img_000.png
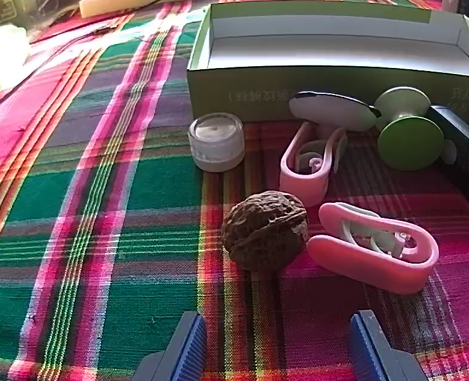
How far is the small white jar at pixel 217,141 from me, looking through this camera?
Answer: 6.9 inches.
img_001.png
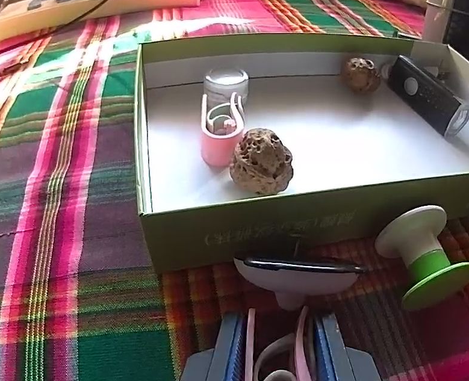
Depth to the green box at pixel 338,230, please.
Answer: 5.8 inches.
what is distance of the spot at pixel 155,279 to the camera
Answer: 5.7 inches.
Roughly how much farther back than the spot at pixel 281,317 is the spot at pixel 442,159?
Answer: 2.7 inches.
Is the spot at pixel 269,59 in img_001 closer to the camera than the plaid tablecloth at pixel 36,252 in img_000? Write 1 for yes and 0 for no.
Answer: 0
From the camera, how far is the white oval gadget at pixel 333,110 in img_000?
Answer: 6.7 inches.
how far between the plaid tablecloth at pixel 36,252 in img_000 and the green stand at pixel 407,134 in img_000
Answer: 7.3 inches.
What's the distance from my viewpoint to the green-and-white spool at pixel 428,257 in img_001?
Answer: 4.9 inches.
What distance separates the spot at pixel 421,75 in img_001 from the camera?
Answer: 8.8 inches.
